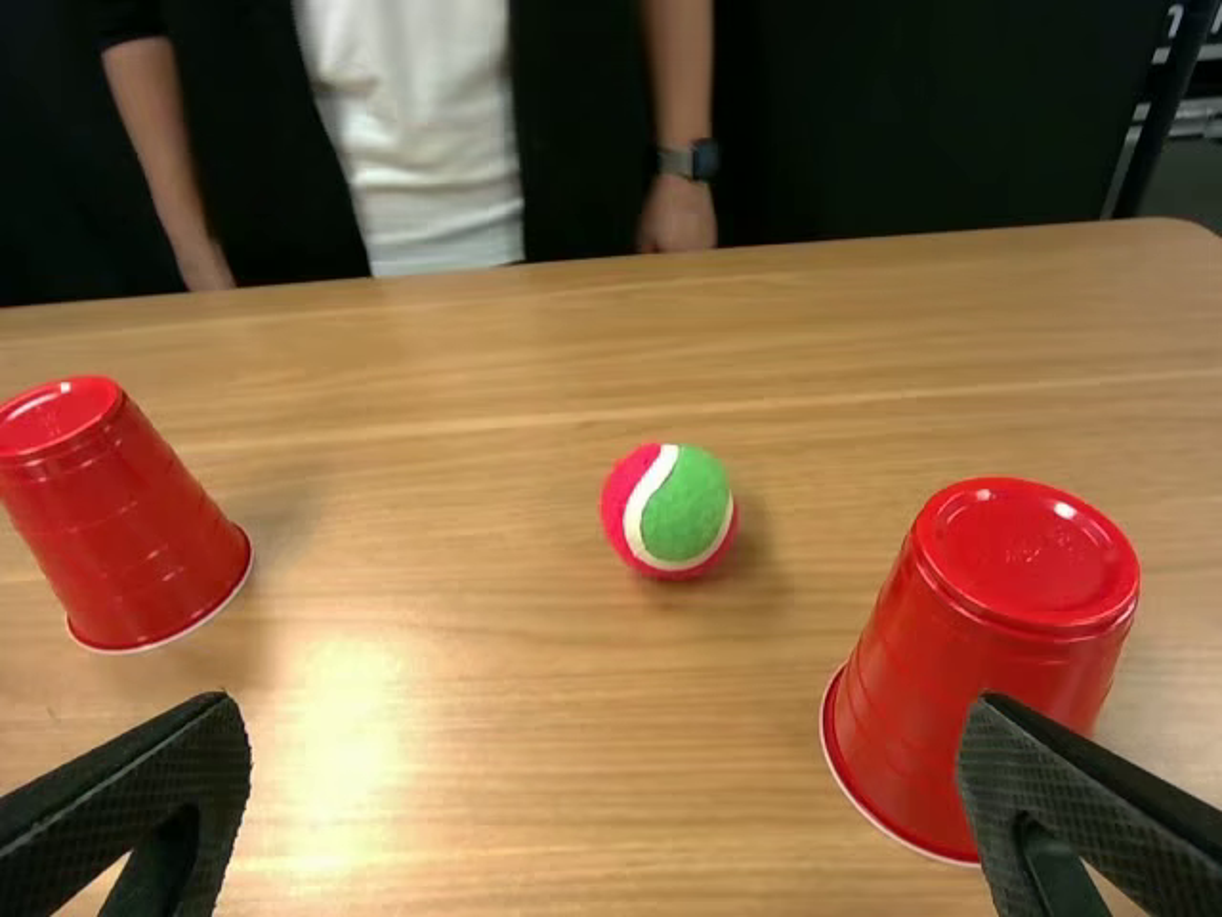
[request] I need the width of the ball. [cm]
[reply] I'd say 6.2 cm.
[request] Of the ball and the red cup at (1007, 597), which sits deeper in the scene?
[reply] It's the ball.
